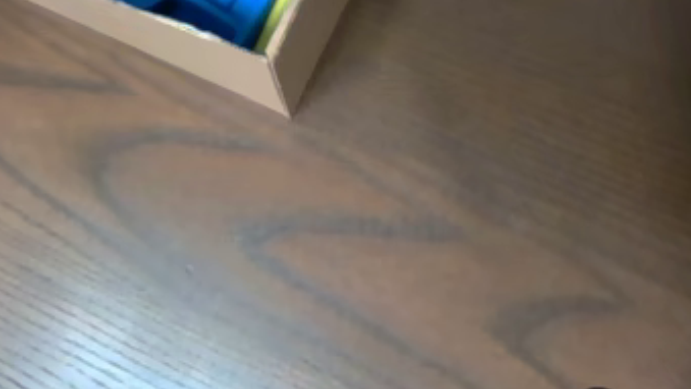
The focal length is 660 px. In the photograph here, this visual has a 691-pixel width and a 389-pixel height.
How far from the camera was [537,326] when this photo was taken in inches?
13.46

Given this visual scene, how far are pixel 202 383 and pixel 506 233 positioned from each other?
0.173 meters

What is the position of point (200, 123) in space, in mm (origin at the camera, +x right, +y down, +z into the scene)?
(-79, -39, 352)

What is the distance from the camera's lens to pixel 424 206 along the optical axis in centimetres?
34.8

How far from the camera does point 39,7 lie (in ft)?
1.177

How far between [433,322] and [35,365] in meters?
0.212

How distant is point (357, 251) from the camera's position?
1.133 ft

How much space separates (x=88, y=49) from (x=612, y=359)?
0.316 m

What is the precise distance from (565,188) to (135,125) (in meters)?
0.226

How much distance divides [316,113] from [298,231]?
63 mm

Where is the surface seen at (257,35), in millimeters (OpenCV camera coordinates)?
(-46, -83, 341)

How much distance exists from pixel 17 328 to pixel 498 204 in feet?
0.864

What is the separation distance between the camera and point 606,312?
34.3cm

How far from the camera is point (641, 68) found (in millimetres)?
357

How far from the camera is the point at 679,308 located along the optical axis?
344 mm

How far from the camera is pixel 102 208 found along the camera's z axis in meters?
0.346

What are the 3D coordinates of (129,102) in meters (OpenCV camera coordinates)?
(-0.119, -0.051, 0.353)

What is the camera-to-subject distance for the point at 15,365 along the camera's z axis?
33.6cm
